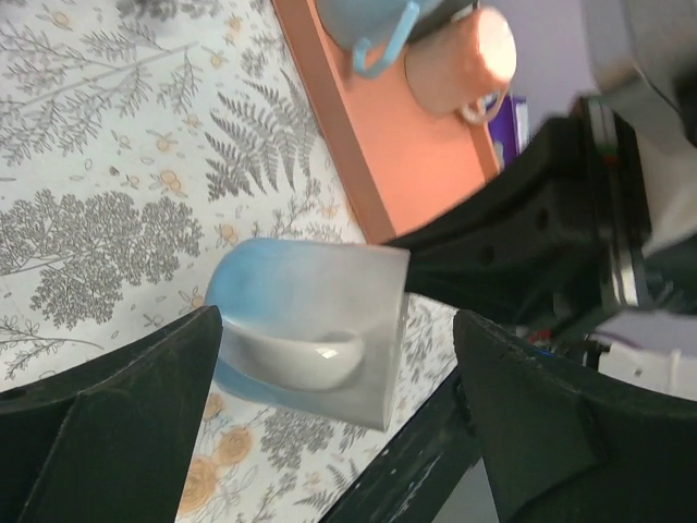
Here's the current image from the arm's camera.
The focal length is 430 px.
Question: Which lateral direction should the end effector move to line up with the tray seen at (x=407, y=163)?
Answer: right

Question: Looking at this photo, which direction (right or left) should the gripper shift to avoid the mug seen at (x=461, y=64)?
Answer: left

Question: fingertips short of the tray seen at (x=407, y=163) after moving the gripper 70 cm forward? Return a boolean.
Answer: false

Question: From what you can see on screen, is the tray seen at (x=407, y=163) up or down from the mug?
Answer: down

